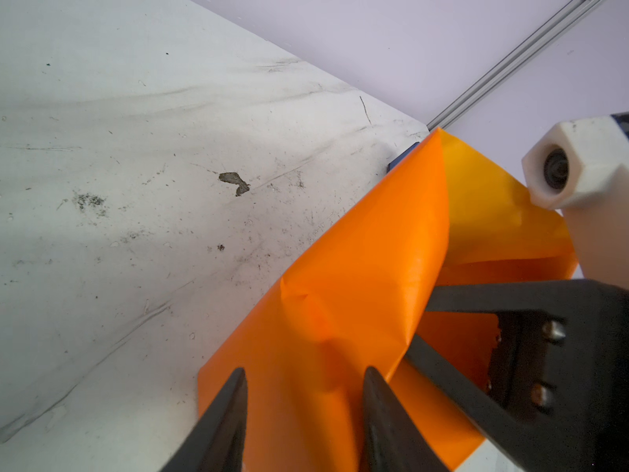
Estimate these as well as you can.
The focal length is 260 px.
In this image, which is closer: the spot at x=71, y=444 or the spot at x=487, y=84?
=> The spot at x=71, y=444 is in front.
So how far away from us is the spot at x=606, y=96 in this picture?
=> 520mm, roughly.
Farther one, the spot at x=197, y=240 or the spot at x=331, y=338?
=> My answer is the spot at x=197, y=240.
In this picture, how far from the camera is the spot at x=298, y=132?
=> Somewhere near 374mm.
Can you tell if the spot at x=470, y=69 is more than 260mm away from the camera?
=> yep
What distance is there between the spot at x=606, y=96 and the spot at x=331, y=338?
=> approx 752mm
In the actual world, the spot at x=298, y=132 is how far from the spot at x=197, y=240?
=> roughly 219mm
